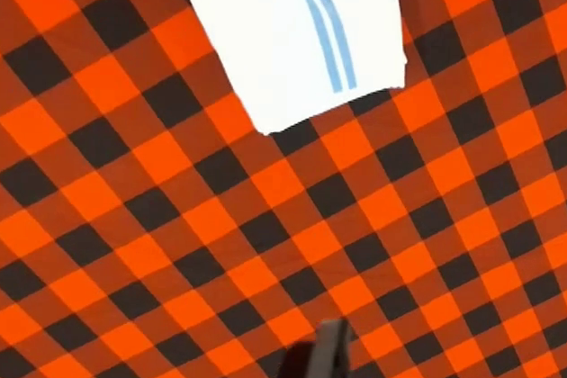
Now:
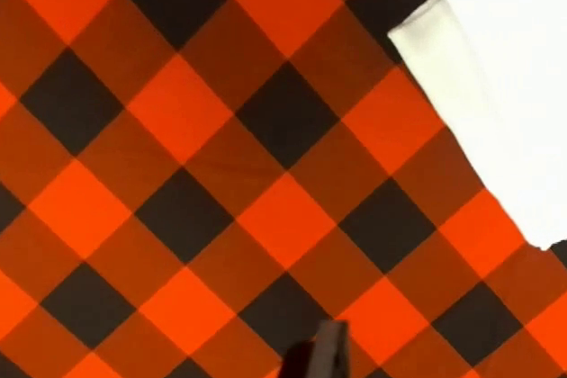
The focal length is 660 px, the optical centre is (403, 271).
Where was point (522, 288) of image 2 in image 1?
[251, 154]
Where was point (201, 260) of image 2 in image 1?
[44, 95]
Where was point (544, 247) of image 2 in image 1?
[266, 134]
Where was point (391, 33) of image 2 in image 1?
out of view
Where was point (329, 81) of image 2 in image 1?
[145, 5]
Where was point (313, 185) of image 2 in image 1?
[127, 65]
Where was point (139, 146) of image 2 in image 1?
[10, 13]
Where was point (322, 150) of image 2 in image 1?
[135, 45]
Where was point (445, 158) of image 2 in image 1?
[212, 68]
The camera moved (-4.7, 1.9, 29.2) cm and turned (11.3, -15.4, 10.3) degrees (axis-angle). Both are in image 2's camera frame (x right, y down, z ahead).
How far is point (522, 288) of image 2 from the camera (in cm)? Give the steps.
Same point in image 1: (251, 154)
Lens distortion: small
Without the rotation = (251, 154) rotated by (-11.3, 15.4, -10.3) degrees = (425, 299)
Disparity in x = 425 - 522 = -97 px
Pixels from centre = 425 - 403 = 22 px
Depth = (focal length · move right - pixels from centre · move ahead) / disparity = (660 · (-4.7) - 22 · 29.2) / (-97) = (-3102 - 642.4) / (-97) = -3744.4 / (-97) = 38.6 cm
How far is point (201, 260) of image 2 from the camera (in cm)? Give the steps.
Same point in image 1: (44, 95)
Lens distortion: small
Without the rotation = (44, 95) rotated by (-11.3, 15.4, -10.3) degrees = (243, 283)
Disparity in x = 243 - 201 = 42 px
Pixels from centre = 243 - 403 = -160 px
Depth = (focal length · move right - pixels from centre · move ahead) / disparity = (660 · (-4.7) - (-160) · 29.2) / 42 = (-3102 - (-4672)) / 42 = 1570 / 42 = 37.4 cm
